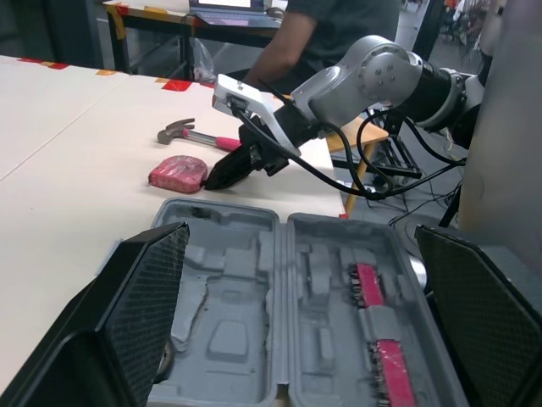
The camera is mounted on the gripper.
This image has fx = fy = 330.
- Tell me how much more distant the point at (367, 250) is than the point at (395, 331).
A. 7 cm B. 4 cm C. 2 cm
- A.
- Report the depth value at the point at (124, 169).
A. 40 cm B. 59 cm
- A.
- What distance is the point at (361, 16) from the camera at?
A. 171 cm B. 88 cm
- B.
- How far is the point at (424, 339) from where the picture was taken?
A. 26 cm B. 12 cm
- A.
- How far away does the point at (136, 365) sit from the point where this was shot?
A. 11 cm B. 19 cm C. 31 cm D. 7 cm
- D.
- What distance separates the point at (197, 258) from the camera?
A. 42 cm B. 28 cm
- B.
